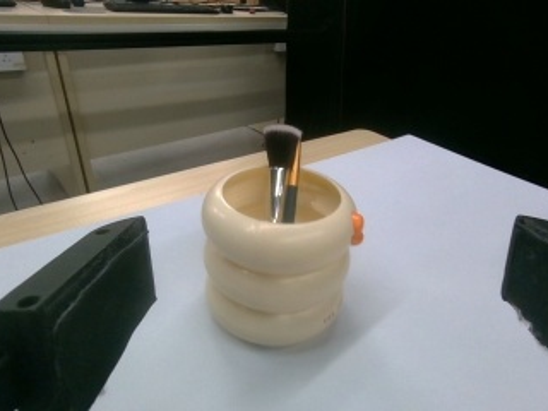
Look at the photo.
(1) What's the distance from my viewpoint to the point at x=14, y=178 (centimetres)? Answer in a sentence.
Solution: In this image, the depth of the point at x=14, y=178 is roughly 128.9 cm.
(2) Does the point at x=93, y=338 or the holder at x=278, y=257 sit farther from the camera? Answer in a sentence.
Solution: For the point at x=93, y=338 versus the holder at x=278, y=257, the deeper object is the holder at x=278, y=257.
(3) Compared with the point at x=310, y=276, is the point at x=362, y=149 farther from the camera? Return a boolean.
Solution: true
(4) Is the point at x=543, y=190 in excess of 40 cm from the lens? Return a boolean.
Solution: true
(5) Please tell me the depth of the point at x=53, y=149 as seen from the camera. (Unit: centimetres) Answer in a sentence.
Solution: Seen from the camera, the point at x=53, y=149 lies at a depth of 132.6 cm.
